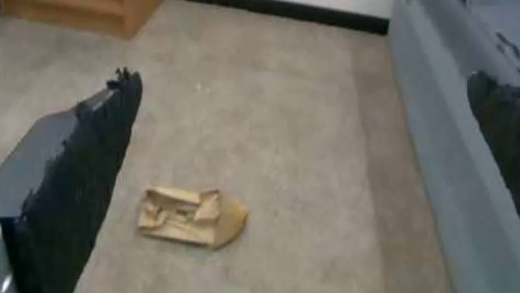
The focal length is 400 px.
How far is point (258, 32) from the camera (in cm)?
135.9
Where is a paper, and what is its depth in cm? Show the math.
Location: (191, 215)
Endpoints: (140, 205), (244, 225)
Span in pixels = sqrt((244 - 140)^2 + (225 - 205)^2) = 106 px
Actual span: about 17.8 cm
Depth = focal length * actual span / span in pixels = 400 * 17.8 / 106 = 67.2 cm
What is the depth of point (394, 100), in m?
1.128
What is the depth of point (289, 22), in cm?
145.2
